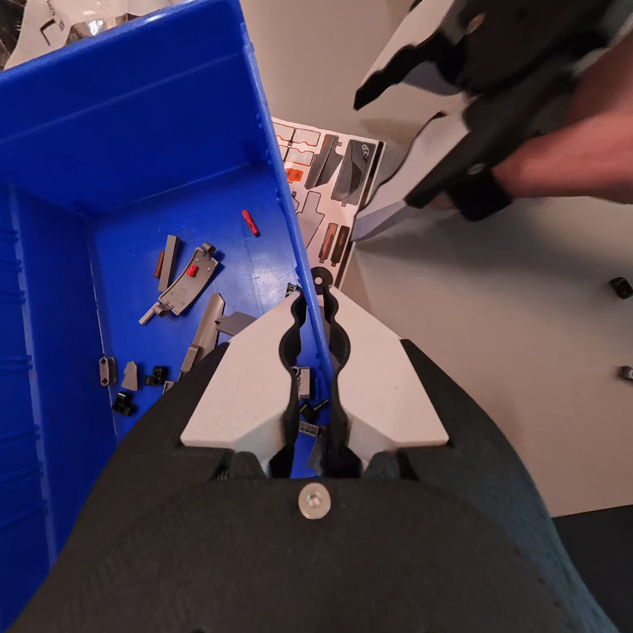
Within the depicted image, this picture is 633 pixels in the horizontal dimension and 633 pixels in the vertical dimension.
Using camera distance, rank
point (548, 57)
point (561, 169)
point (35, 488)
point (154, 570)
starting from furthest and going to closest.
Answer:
1. point (35, 488)
2. point (561, 169)
3. point (548, 57)
4. point (154, 570)

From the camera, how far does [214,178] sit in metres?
0.233

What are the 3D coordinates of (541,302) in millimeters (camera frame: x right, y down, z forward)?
(169, -10, 200)

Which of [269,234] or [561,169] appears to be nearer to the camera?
[561,169]

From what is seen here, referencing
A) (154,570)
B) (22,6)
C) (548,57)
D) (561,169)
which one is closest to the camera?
(154,570)

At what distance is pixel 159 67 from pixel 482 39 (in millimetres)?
166

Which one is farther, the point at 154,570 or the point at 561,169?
the point at 561,169

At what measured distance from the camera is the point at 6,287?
0.570 feet

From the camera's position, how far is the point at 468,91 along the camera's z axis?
121 millimetres

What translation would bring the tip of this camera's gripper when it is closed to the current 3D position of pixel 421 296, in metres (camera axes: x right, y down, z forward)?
(0.083, -0.001, 0.058)

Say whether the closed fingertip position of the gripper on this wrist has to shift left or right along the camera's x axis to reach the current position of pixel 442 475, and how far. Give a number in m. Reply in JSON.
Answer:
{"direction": "right", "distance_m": 0.027}

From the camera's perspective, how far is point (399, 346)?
0.301 feet

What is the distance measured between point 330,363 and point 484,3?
0.538 feet

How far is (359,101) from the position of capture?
206 mm

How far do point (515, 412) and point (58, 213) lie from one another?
39.2 centimetres

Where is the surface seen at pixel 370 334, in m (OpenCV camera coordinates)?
(0.020, 0.007, 0.098)

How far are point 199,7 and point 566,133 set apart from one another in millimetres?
184

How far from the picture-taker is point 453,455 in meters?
0.060

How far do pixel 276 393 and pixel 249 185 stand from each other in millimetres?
211

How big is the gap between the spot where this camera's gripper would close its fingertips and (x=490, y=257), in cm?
15.0

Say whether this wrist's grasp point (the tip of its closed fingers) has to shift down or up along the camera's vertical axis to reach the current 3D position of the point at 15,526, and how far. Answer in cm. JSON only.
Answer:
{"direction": "down", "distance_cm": 13.3}

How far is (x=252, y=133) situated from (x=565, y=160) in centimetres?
19.4

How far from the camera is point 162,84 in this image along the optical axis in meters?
0.160

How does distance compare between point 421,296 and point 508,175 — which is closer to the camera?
point 508,175

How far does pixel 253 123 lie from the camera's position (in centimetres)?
19.6

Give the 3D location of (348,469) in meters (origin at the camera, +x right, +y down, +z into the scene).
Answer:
(0.023, 0.108, 0.188)

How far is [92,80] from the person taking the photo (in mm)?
149
